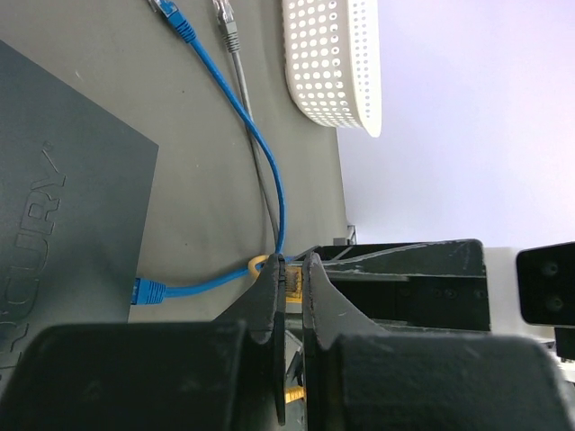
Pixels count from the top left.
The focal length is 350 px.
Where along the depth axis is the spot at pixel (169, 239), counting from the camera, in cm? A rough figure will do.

23

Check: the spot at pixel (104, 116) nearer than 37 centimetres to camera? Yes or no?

yes

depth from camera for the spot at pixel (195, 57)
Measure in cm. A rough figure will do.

26

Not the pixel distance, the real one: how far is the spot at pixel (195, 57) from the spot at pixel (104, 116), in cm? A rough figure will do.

13

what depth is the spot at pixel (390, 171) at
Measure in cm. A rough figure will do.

68

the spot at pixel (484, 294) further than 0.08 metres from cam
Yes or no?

yes

